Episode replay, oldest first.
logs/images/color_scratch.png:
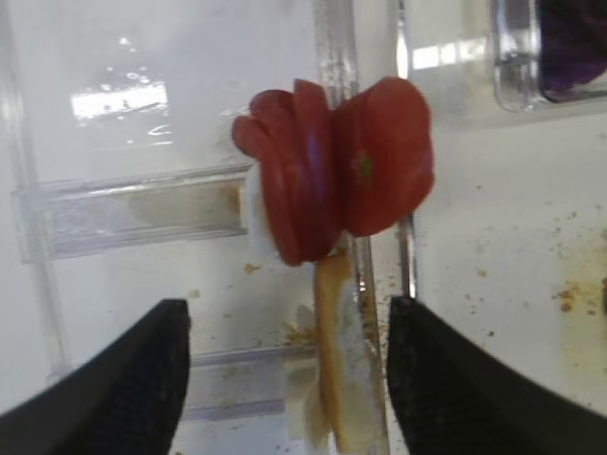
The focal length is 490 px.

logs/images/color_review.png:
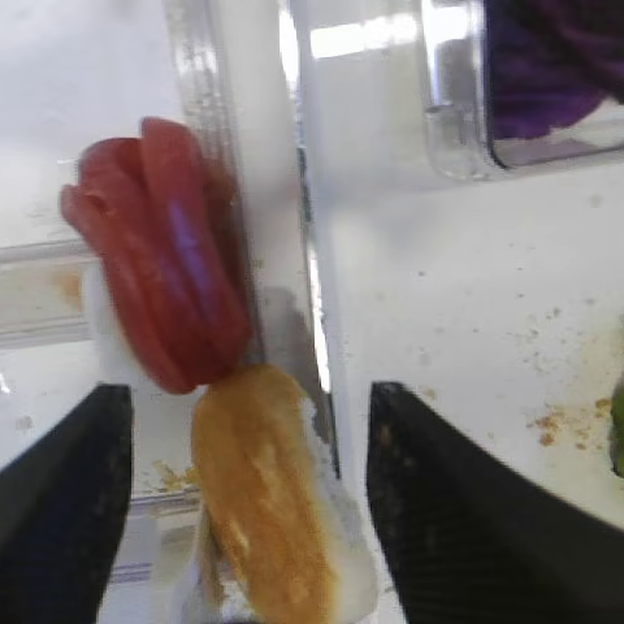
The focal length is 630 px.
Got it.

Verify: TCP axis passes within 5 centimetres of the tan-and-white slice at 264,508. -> No.
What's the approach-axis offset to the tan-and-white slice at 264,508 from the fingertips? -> 5.2 centimetres.
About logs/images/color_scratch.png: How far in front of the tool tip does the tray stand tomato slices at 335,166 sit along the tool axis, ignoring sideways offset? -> 10.4 centimetres.
